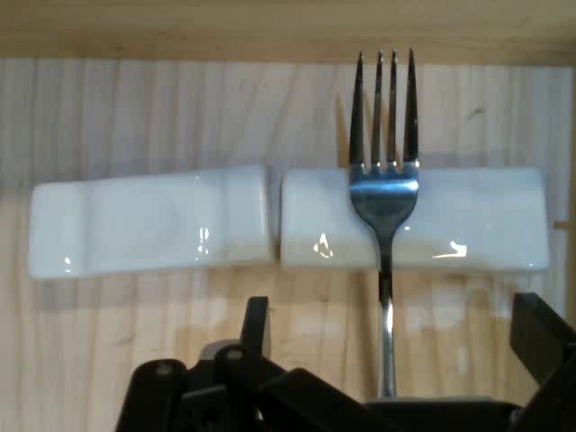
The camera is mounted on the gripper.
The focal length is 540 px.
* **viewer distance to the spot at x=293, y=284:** 9.5 inches
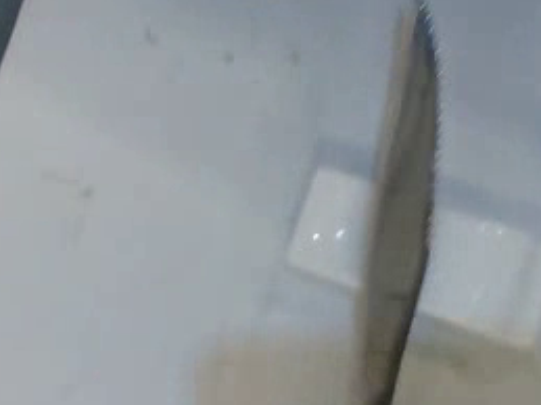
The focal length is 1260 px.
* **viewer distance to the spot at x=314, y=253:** 14.8 inches
